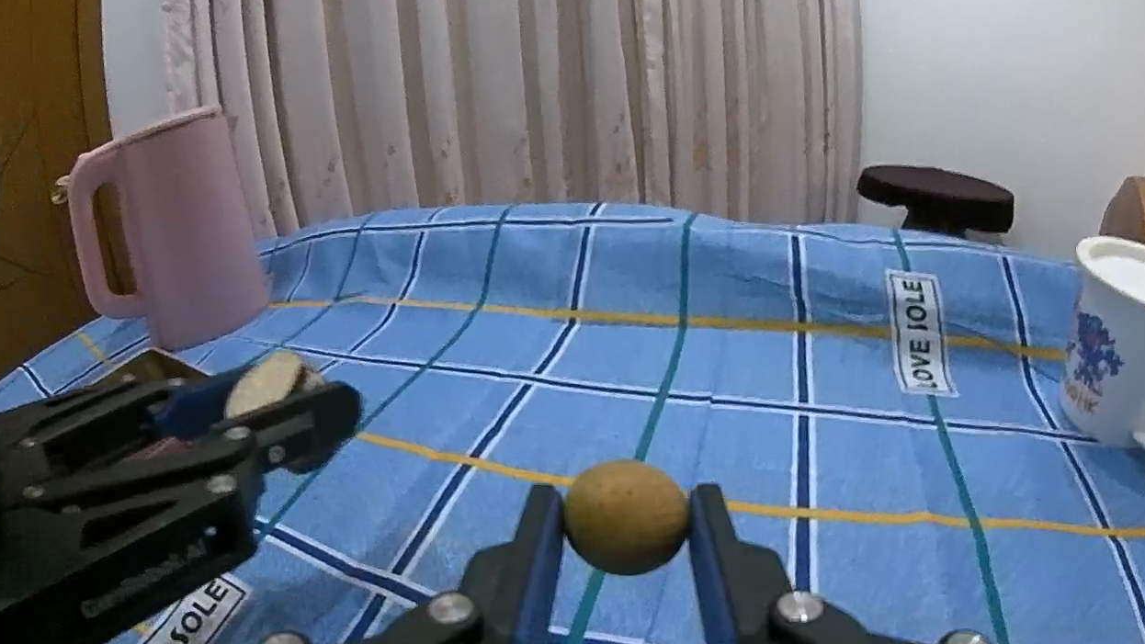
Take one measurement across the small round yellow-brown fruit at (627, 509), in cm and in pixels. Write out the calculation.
Real size ≈ 2.4 cm
Edges: (627, 459), (627, 575)
Size in pixels = 575 - 459 = 116 px
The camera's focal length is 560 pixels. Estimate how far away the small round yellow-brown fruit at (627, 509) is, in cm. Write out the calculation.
Depth = focal length * real size / size in pixels = 560 * 2.4 / 116 = 11.6 cm
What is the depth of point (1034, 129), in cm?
170.7
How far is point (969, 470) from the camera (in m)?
0.230
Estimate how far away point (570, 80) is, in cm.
132.5
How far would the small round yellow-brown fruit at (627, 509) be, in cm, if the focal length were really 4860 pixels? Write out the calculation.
Depth = focal length * real size / size in pixels = 4860 * 2.4 / 116 = 100.6 cm
